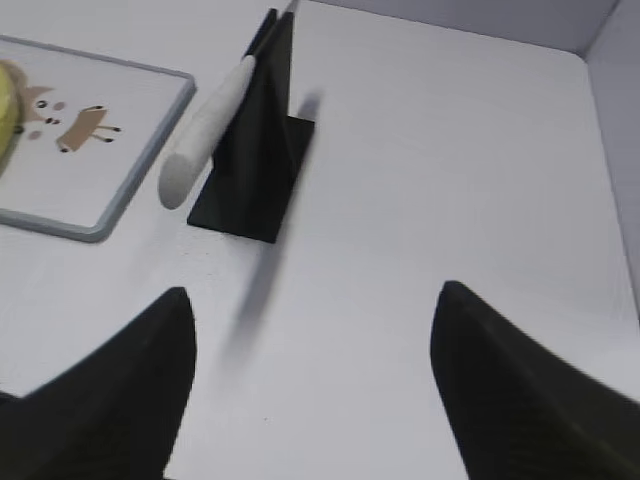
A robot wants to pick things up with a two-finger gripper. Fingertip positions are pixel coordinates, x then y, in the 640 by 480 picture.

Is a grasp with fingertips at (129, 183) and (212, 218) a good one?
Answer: No

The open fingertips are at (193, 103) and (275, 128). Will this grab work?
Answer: Yes

